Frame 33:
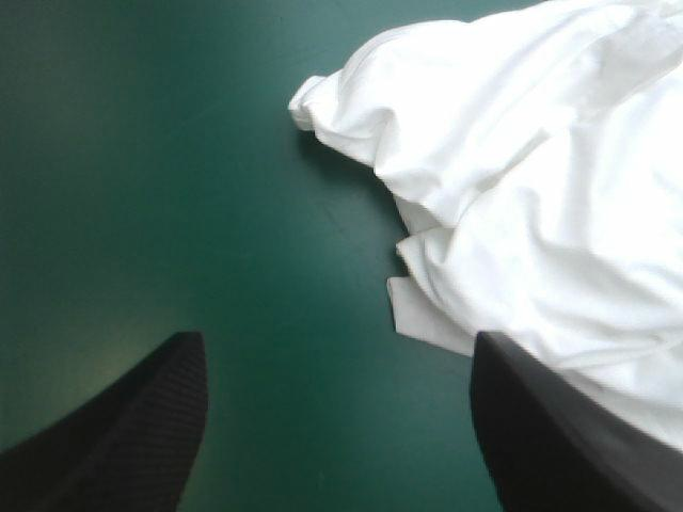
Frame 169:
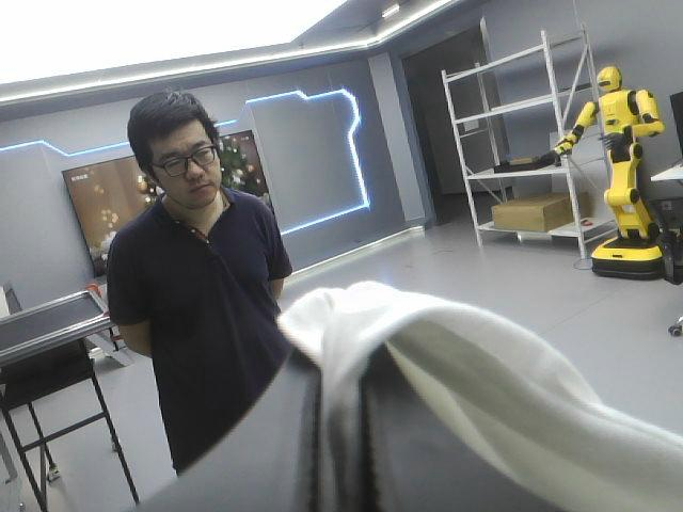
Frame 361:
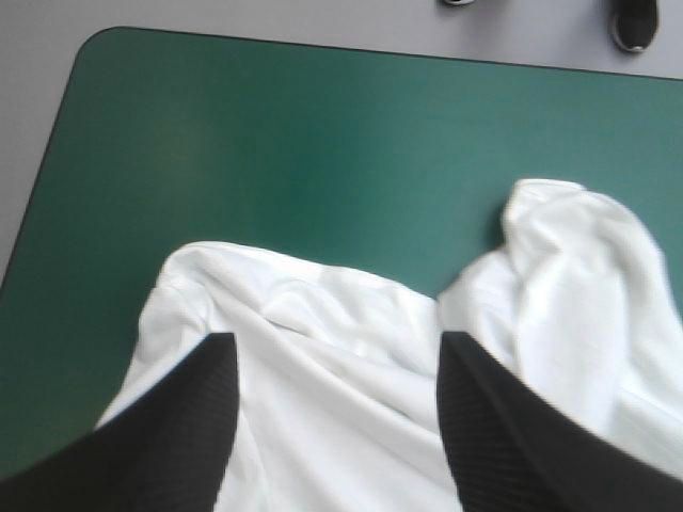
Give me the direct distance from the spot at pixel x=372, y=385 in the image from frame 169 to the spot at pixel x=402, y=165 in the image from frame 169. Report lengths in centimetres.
~539.9 cm
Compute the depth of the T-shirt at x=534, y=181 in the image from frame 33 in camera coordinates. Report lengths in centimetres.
~27.8 cm
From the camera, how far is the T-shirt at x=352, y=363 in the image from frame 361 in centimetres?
~32.1 cm
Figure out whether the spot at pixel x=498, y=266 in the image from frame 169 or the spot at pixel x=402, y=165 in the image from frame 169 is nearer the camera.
The spot at pixel x=498, y=266 in the image from frame 169
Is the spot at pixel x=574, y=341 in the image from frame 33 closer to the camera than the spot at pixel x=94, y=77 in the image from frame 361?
Yep
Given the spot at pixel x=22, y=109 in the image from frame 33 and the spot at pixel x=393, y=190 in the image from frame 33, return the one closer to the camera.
The spot at pixel x=393, y=190 in the image from frame 33
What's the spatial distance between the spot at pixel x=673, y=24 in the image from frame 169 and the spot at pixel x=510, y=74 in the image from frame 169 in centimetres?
~127.7 cm
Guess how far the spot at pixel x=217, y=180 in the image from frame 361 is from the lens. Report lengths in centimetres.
~37.4 cm
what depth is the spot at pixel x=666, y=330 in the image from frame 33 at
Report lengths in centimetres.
~26.1 cm
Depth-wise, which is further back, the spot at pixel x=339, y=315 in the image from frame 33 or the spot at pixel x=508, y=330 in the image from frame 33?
The spot at pixel x=339, y=315 in the image from frame 33
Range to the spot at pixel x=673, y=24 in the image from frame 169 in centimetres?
~350.6 cm
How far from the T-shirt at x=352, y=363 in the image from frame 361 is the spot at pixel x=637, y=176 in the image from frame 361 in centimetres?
~23.7 cm
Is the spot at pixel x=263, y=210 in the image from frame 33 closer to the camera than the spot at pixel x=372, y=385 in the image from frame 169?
Nope
